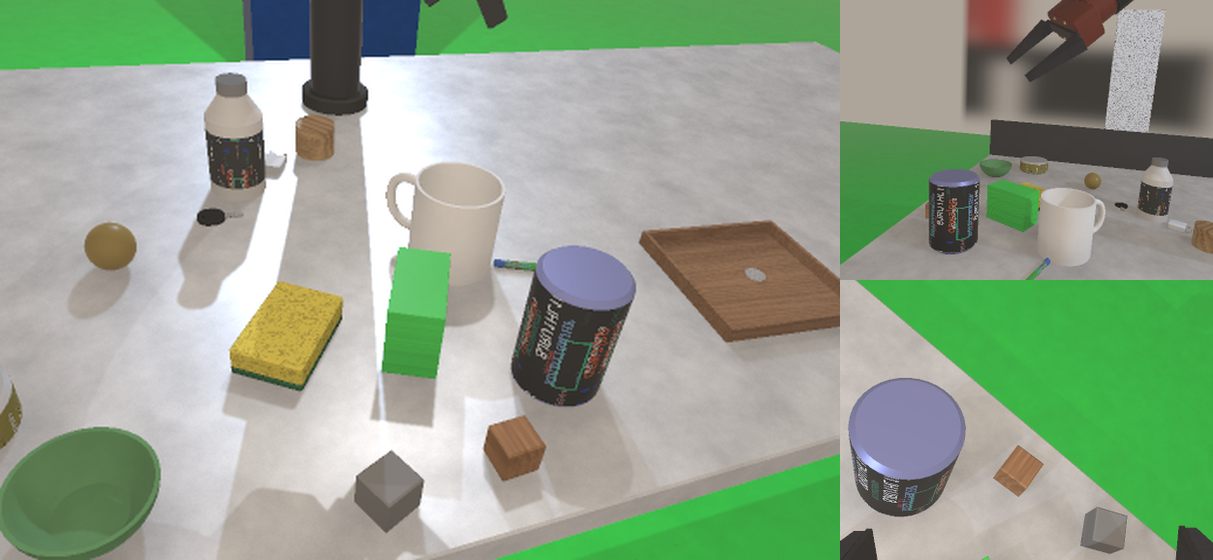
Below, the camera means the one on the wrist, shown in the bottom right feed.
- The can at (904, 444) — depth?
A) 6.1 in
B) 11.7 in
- B
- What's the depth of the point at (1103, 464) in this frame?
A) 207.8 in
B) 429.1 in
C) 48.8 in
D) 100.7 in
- C
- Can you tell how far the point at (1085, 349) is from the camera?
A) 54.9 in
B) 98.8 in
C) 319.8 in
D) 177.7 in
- A
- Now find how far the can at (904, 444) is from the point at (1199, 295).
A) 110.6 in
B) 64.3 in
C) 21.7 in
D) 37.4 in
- B
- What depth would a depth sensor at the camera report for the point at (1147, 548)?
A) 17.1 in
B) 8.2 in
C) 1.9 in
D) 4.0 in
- A
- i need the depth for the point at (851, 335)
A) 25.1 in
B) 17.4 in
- B
